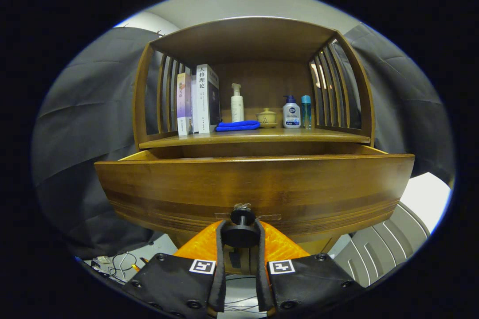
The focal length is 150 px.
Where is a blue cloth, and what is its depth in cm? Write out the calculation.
Location: (245, 125)
Endpoints: (216, 127), (259, 124)
Size in pixels = √((259 − 216)² + (127 − 124)²) = 43 px
Physical size ≈ 13.2 cm
Distance = focal length × physical size ÷ size in pixels = 150 × 13.2 ÷ 43 = 46.0 cm
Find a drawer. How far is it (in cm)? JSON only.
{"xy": [322, 187], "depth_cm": 14.3}
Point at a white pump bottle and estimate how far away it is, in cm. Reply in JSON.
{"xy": [237, 104], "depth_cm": 45.3}
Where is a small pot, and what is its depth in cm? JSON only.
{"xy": [267, 116], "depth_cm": 46.6}
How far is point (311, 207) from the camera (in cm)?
15.2
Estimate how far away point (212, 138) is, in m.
0.264
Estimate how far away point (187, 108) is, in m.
0.385
